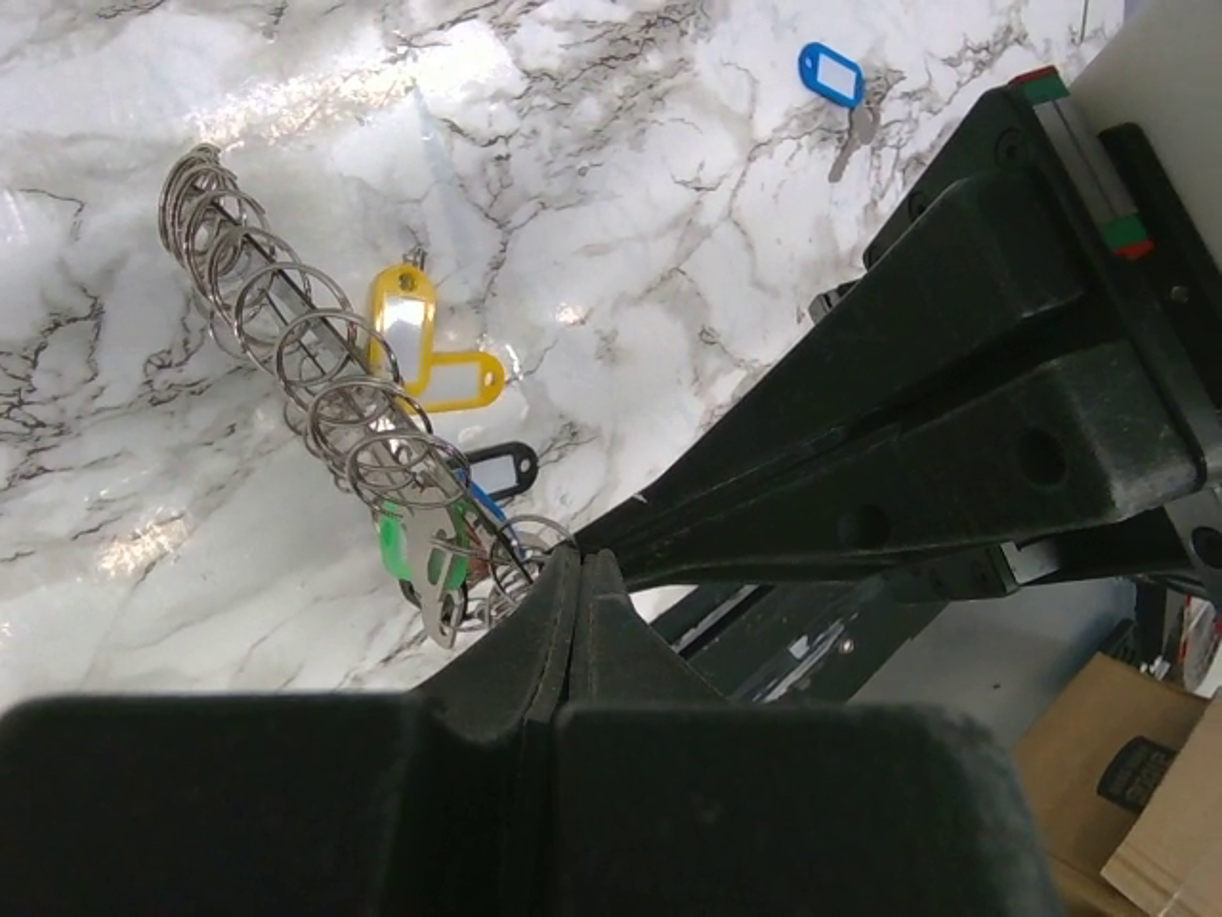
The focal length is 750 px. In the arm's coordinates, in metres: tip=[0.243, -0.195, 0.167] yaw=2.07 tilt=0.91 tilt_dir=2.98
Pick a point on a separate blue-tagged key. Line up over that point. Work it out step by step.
Separate blue-tagged key: at (829, 75)
Where the gripper would land: (448, 502)
Gap right in the picture ≈ 0.259 m
Gap up in the picture ≈ 0.168 m
Picture right, in the arm's axes = (cos(yaw), sin(yaw)) = (cos(2.07), sin(2.07)) = (-0.479, 0.878)
Picture up, in the arm's axes = (-sin(yaw), cos(yaw)) = (-0.878, -0.479)
Move = gap right × picture right + gap up × picture up = 0.259 × (-0.479, 0.878) + 0.168 × (-0.878, -0.479) = (-0.272, 0.147) m
Target = tip + move = (0.243, -0.195) + (-0.272, 0.147) = (-0.029, -0.048) m
Length of the move = √((-0.272)² + 0.147²) = 0.309 m
Lined up before the move (within 0.02 m)? 0.309 ≥ 0.02, so no
